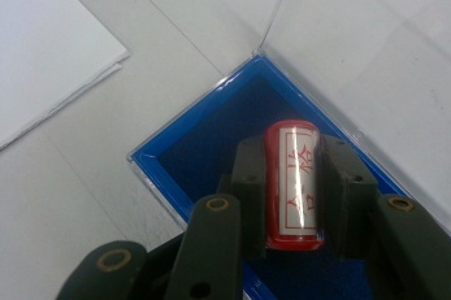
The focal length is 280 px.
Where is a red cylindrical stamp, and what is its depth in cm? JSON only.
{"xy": [291, 135], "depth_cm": 10.0}
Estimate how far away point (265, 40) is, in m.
0.168
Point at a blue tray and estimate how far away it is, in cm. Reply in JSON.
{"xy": [185, 157], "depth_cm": 13.1}
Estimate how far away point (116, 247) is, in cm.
6.1
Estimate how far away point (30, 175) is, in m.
0.139
